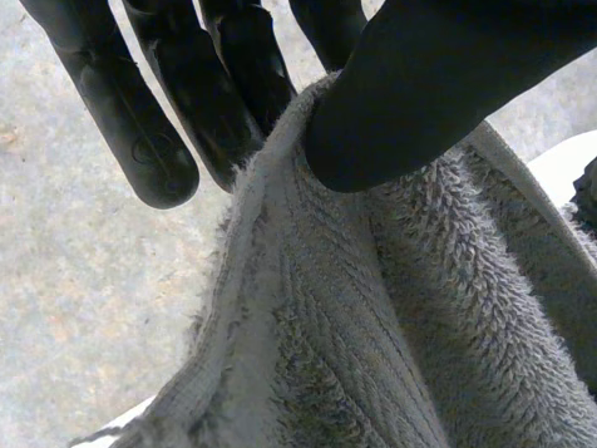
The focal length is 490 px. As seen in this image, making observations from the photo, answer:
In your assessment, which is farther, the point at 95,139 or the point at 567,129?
the point at 567,129

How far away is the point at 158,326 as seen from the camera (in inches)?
28.24

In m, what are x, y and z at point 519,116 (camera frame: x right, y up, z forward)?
(0.417, 0.204, 0.916)

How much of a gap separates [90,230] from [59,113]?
0.536 ft

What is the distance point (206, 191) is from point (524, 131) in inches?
24.00

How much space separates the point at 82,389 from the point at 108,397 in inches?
1.47

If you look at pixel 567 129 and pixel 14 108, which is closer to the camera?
pixel 14 108

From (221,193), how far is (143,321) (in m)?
0.215

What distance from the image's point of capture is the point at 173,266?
0.719 meters

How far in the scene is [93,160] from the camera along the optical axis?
0.672 meters

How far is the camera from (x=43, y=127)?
647mm

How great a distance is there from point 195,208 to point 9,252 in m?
0.249

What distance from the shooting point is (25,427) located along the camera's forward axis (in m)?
0.668

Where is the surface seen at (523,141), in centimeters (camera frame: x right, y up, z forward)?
(42.5, 15.7, 92.1)

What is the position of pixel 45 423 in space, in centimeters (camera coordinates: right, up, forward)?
(-34.3, -27.1, 67.6)

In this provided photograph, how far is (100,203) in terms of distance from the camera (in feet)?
2.229

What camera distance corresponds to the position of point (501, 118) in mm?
901

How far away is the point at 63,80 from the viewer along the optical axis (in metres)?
0.652

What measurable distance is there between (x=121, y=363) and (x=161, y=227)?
0.652 ft

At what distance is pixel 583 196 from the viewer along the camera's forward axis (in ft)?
1.251
